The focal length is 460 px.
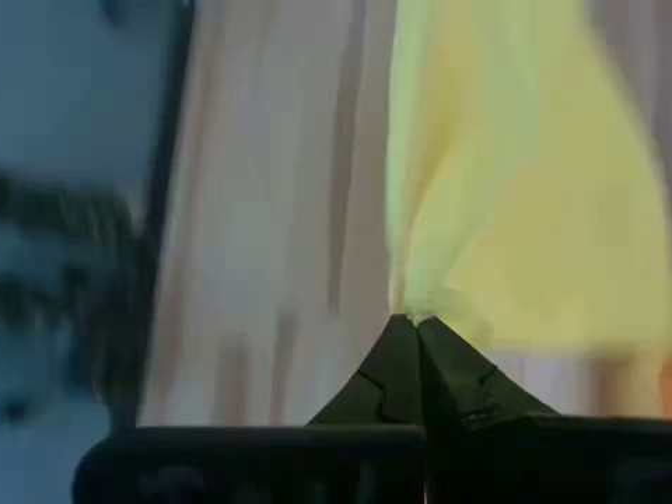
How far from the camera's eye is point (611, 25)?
0.339 meters

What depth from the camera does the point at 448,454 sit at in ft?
0.224

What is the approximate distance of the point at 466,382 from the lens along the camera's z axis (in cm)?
6.9

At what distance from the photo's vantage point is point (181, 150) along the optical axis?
377 millimetres

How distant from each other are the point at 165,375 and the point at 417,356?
0.309m

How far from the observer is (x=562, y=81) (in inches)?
13.09

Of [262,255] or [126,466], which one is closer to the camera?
[126,466]

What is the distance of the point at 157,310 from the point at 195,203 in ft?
0.287

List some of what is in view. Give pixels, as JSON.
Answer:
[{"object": "yellow towel", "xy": [412, 303]}]

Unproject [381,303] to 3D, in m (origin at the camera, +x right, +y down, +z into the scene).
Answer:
(0.034, 0.037, 0.331)

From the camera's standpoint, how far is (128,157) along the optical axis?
0.383 m

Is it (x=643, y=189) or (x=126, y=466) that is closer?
(x=126, y=466)

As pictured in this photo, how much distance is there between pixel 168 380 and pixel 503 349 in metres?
0.246

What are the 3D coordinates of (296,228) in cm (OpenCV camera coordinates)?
(-3.0, -1.8, 35.1)

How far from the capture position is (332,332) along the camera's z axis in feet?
1.093

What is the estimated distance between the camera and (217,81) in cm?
38.3

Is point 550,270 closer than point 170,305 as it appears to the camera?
Yes

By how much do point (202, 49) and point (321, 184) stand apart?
0.528 ft
